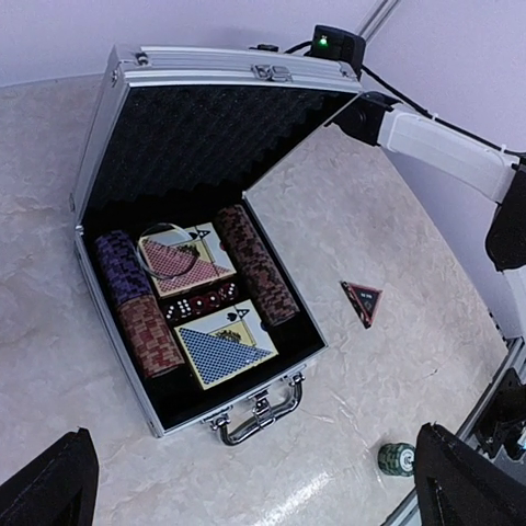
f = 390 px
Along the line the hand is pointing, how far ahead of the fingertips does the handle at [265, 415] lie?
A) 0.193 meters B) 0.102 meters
A
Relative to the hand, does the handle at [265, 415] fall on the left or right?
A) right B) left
A
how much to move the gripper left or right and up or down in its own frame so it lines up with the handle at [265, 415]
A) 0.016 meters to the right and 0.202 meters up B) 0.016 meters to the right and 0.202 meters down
B
